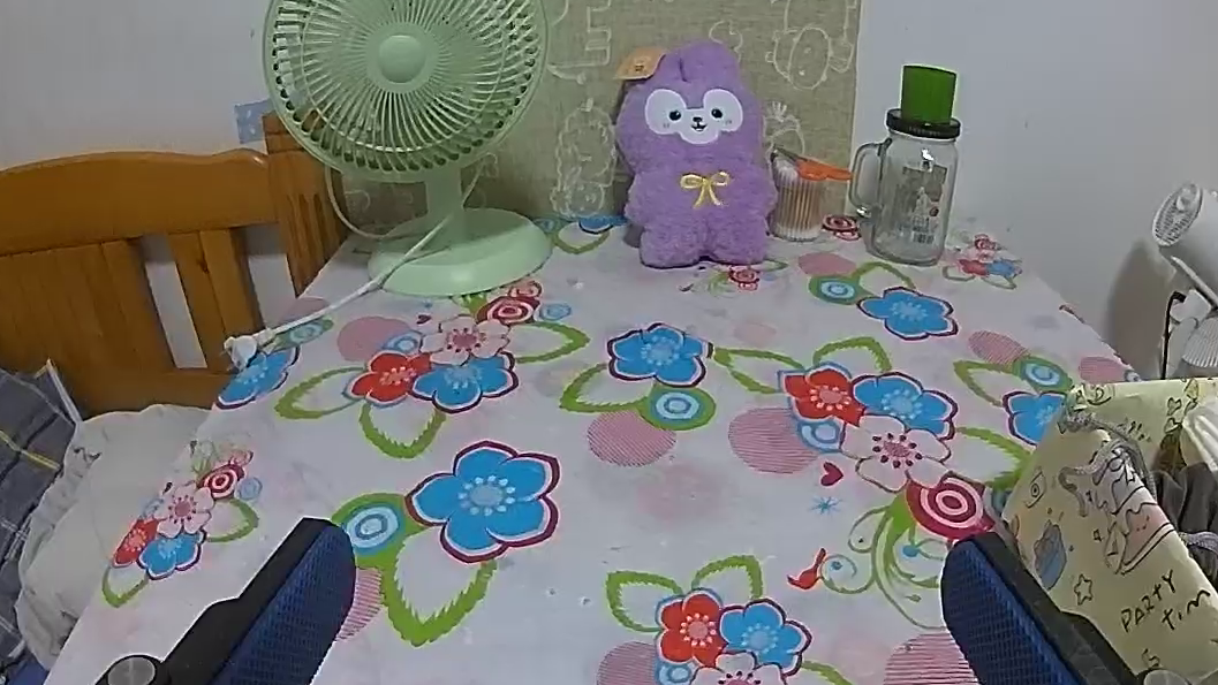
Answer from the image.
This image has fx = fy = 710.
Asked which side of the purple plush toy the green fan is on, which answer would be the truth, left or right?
Left.
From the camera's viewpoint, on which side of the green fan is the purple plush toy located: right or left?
Right.
